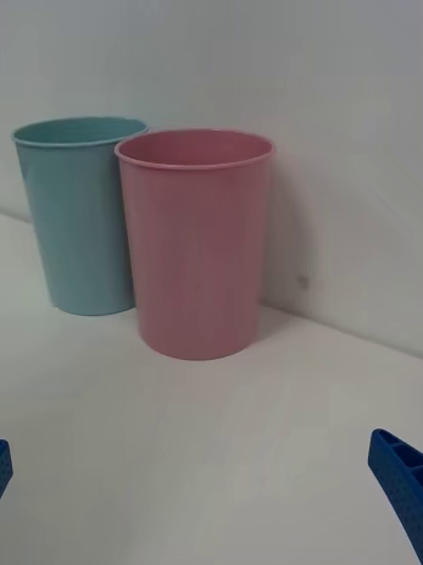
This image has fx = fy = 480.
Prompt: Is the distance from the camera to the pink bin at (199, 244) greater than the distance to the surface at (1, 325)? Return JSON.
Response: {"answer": false}

